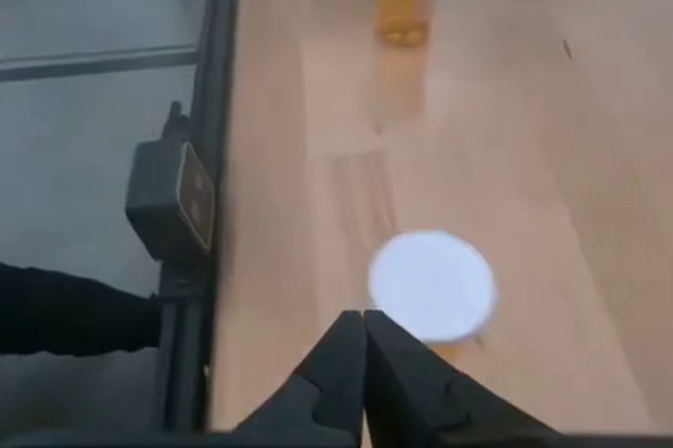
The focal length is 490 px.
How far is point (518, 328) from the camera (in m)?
0.245
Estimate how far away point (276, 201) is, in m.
0.281
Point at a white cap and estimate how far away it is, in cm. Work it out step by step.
Pixel: (434, 289)
Opposite edges: (383, 245), (485, 323)
Apparent size = √((485 - 383)² + (323 - 245)²) = 128 px
Real size ≈ 4.8 cm
Distance from the camera = focal length × real size / apparent size = 490 × 4.8 / 128 = 18.4 cm
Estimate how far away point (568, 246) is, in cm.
25.9
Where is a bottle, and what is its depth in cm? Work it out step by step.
Pixel: (413, 34)
Opposite edges: (378, 19), (428, 19)
Apparent size = 428 - 378 = 50 px
Real size ≈ 3.5 cm
Distance from the camera = focal length × real size / apparent size = 490 × 3.5 / 50 = 34.3 cm
